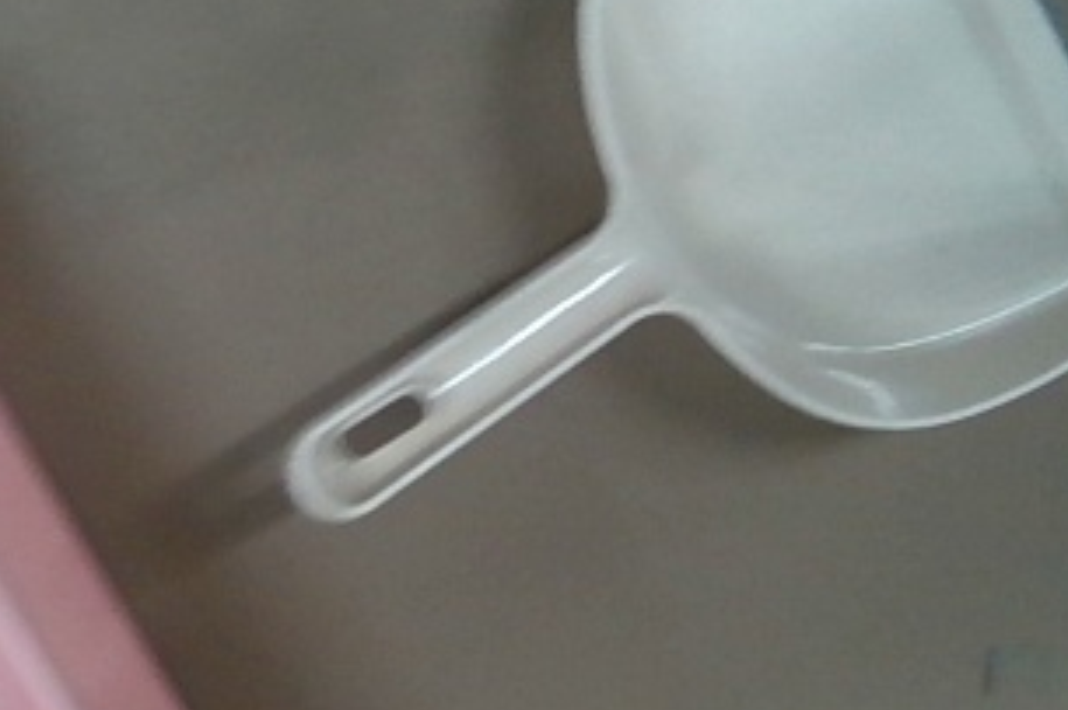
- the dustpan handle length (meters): 0.129
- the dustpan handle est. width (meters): 0.031
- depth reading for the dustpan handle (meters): 0.407
